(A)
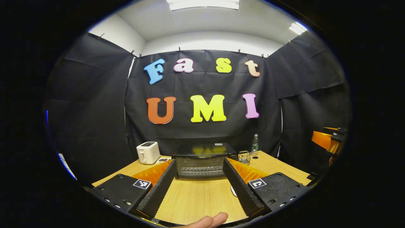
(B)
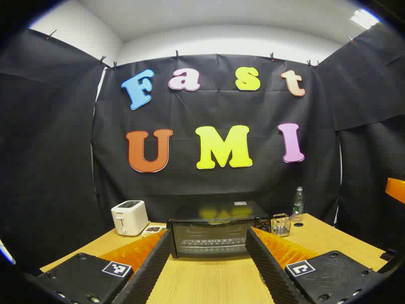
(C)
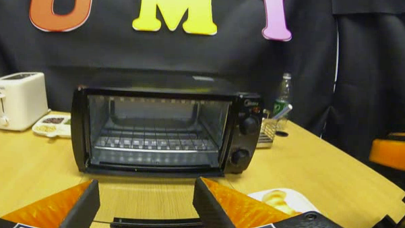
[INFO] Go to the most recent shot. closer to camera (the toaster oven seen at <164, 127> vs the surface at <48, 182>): The surface at <48, 182>.
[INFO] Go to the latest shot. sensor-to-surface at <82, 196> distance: 0.111 m.
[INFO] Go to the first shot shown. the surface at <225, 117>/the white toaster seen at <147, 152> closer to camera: The white toaster seen at <147, 152>.
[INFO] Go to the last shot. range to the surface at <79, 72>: 0.730 m.
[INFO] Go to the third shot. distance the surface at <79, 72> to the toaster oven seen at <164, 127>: 0.463 m.
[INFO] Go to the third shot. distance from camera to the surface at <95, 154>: 0.383 m.
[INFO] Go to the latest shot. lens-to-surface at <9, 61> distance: 0.619 m.
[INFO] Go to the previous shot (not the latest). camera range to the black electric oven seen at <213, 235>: 0.469 m.
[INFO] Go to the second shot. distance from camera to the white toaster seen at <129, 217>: 0.637 m.
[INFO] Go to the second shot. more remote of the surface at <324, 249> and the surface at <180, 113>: The surface at <180, 113>.
